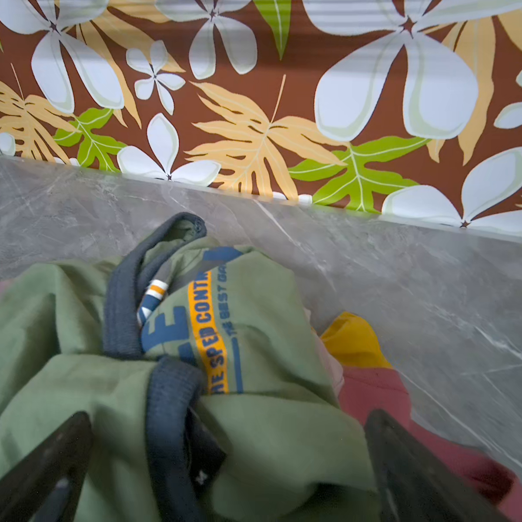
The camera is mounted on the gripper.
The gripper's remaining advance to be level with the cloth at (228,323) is 49 millimetres.
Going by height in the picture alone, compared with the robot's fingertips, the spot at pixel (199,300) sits higher.
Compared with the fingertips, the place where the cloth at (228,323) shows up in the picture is higher.
